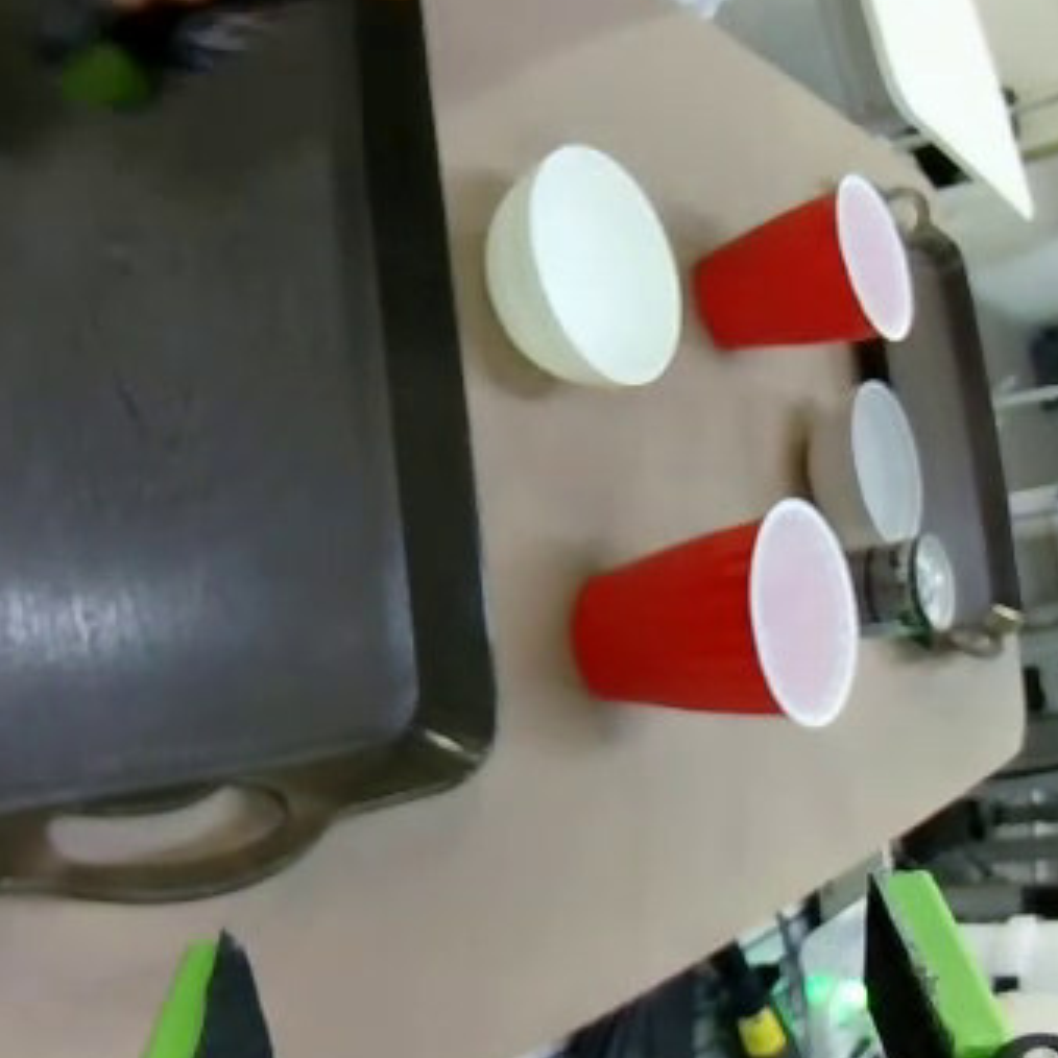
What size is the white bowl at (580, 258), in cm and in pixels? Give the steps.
True size ~ 10.5 cm
Opposite edges: (529, 170), (635, 383)
Apparent size = sqrt((635 - 529)**2 + (383 - 170)**2) = 238 px
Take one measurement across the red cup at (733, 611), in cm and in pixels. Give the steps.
True size ~ 13.2 cm
Opposite edges: (574, 611), (856, 611)
Apparent size = 856 - 574 = 282 px
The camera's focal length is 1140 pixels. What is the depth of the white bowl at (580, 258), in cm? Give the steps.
Distance = focal length * true size / apparent size = 1140 * 10.5 / 238 = 50.3 cm
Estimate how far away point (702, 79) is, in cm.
72.8
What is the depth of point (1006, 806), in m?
2.65
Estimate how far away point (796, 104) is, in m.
0.85
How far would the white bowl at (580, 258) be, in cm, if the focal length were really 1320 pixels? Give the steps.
Distance = focal length * true size / apparent size = 1320 * 10.5 / 238 = 58.2 cm
